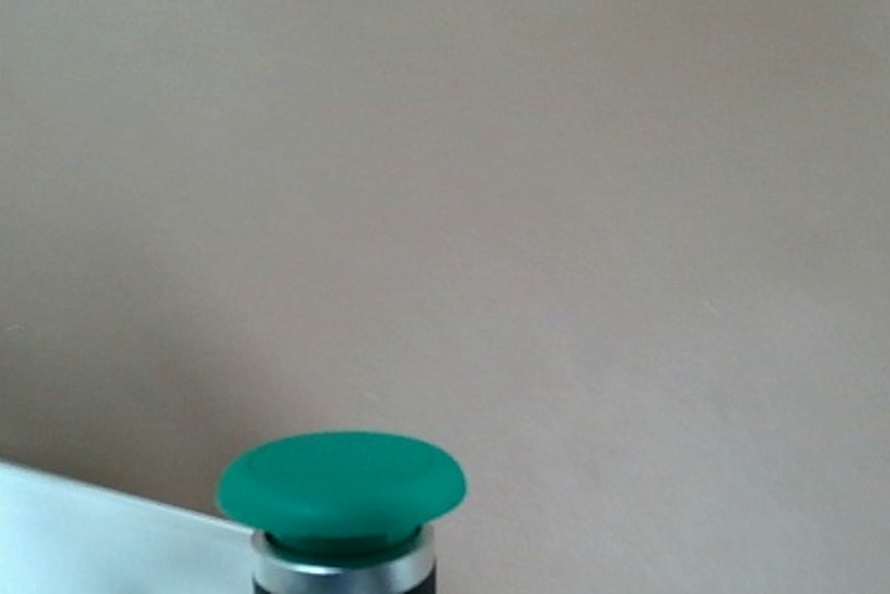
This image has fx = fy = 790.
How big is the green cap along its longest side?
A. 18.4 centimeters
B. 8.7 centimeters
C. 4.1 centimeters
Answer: C
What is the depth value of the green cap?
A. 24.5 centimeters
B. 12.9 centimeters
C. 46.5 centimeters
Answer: B
